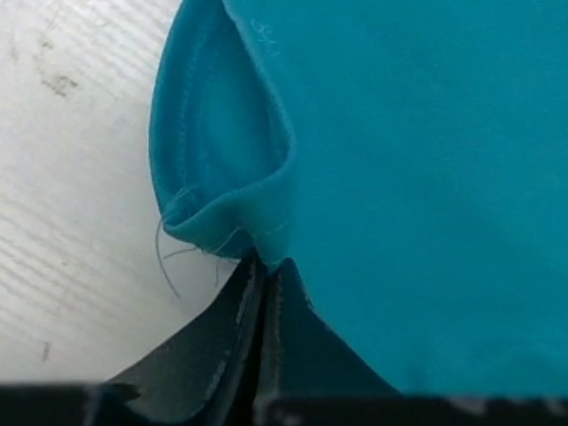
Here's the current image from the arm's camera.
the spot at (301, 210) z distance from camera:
198 mm
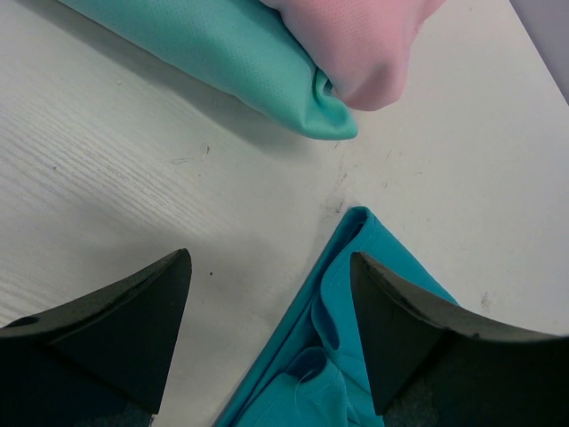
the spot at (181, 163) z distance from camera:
186 mm
